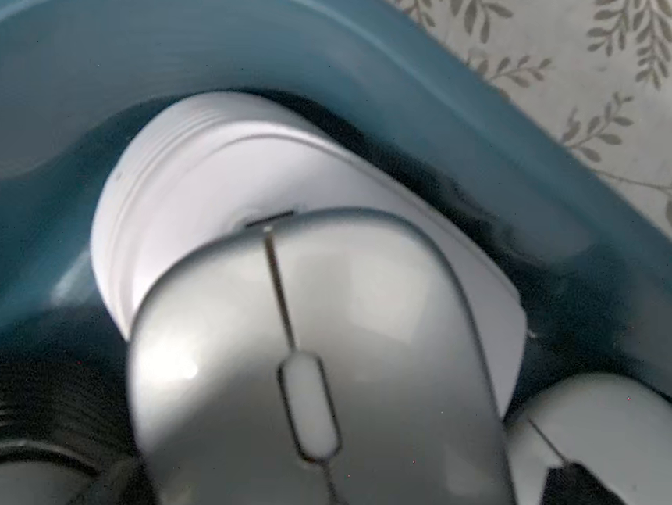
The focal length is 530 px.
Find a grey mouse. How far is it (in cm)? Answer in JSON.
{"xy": [321, 436], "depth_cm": 9.0}
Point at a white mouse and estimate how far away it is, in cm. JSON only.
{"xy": [612, 426], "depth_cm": 11.9}
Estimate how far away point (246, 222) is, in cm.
10.0
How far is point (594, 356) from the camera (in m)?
0.13
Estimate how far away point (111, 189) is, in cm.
10.4
